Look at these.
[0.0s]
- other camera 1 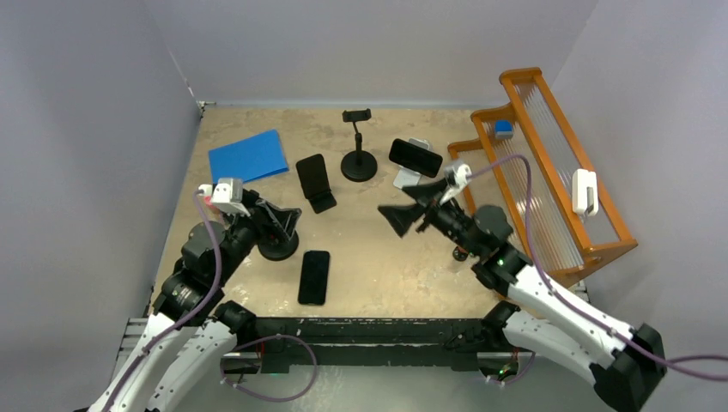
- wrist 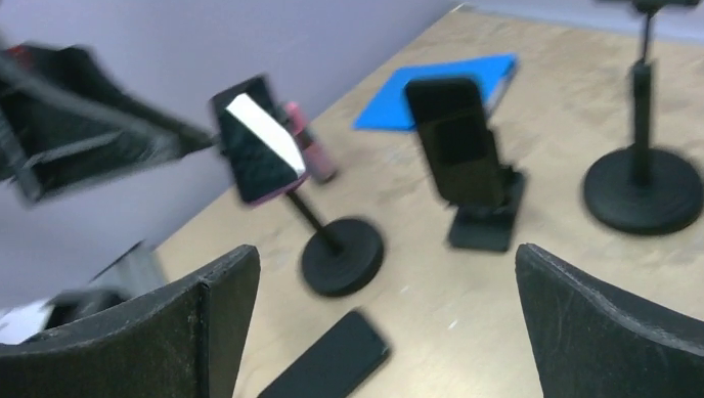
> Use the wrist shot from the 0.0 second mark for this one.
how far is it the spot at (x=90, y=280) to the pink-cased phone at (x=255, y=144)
Around 48.1 centimeters, point to point.
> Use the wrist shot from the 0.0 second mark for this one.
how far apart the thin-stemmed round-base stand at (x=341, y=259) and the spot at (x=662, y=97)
Just about 42.2 centimeters.
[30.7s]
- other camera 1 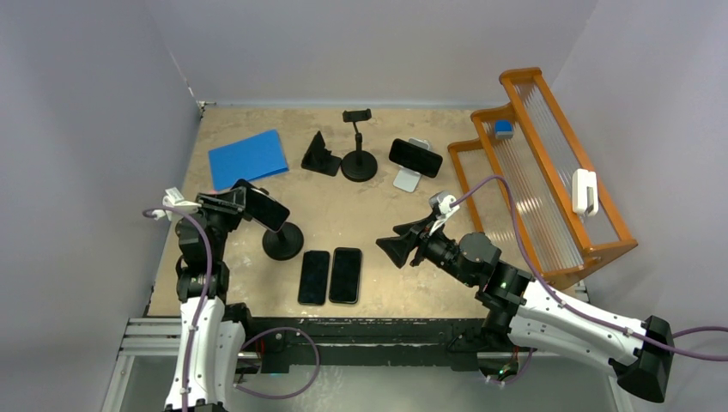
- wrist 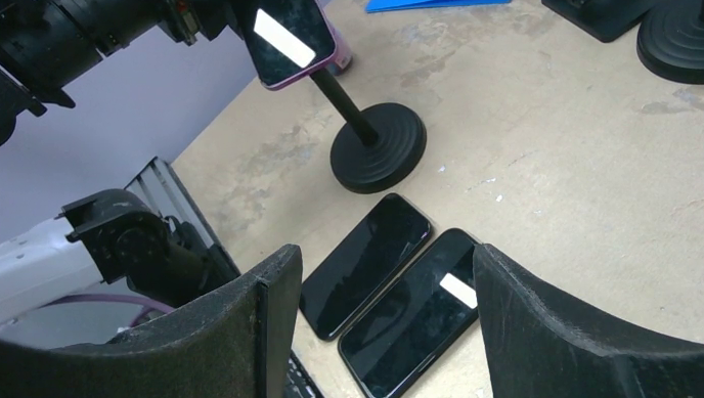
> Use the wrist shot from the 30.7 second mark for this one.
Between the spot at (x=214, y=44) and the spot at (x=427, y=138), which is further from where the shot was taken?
The spot at (x=214, y=44) is the more distant one.
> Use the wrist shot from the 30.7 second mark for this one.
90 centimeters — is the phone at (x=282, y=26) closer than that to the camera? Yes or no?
Yes
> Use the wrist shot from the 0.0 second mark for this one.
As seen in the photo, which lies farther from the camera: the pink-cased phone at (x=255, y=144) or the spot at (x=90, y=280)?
The farther one is the spot at (x=90, y=280).
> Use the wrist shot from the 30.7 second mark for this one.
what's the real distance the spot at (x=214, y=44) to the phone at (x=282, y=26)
~35.5 centimeters
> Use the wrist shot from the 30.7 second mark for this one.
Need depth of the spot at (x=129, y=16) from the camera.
Depth: 36.5 centimeters.
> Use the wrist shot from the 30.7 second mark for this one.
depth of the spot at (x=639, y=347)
I'd estimate 6.0 centimeters.
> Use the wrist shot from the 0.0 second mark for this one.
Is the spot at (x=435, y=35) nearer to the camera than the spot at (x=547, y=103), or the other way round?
The spot at (x=547, y=103) is closest.
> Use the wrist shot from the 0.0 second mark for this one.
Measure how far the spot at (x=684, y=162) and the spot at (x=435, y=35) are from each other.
It comes to 52.5 centimeters.
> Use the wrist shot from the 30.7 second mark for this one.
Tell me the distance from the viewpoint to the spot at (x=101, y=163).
69.6 centimeters or so.
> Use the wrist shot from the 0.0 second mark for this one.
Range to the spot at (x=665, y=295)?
I'd say 35.0 centimeters.
